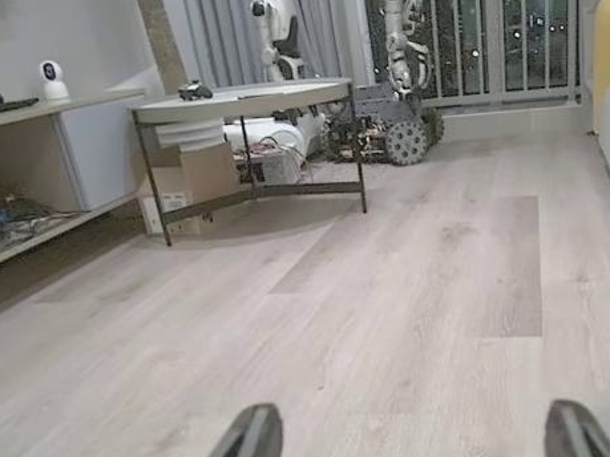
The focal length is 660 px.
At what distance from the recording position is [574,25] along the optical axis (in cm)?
349.4

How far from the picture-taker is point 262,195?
2.635 meters

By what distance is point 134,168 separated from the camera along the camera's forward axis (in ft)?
8.219

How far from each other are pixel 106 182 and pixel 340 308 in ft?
3.617

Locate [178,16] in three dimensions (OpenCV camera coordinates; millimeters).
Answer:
(-576, -998, 3480)

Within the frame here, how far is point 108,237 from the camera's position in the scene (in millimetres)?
2707

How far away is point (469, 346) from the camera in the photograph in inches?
51.69

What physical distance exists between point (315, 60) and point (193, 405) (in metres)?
2.755

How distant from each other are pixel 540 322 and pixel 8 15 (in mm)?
2123

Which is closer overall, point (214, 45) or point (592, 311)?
point (592, 311)

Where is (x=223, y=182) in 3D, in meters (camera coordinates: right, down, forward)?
(-0.285, -0.160, 2.599)

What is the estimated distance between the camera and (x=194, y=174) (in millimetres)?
2461

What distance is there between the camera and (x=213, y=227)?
101.81 inches

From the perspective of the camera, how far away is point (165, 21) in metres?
2.954

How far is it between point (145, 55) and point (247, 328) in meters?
1.990

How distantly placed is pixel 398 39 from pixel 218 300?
1906 mm

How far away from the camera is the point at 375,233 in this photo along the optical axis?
2199mm

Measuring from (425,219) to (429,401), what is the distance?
3.822ft

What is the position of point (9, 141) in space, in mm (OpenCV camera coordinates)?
(-907, -260, 2308)
